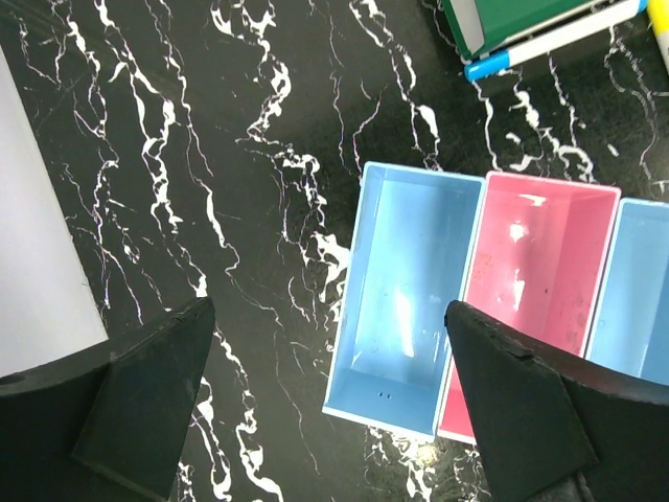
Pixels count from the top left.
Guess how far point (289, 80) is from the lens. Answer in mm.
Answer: Roughly 337 mm.
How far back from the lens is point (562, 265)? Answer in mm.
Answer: Roughly 294 mm.
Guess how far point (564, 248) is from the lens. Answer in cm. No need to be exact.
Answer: Roughly 29 cm.
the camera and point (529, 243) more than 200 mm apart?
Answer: Yes.
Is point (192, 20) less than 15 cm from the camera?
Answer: No.
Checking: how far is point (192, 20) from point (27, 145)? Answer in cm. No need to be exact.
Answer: Roughly 20 cm.
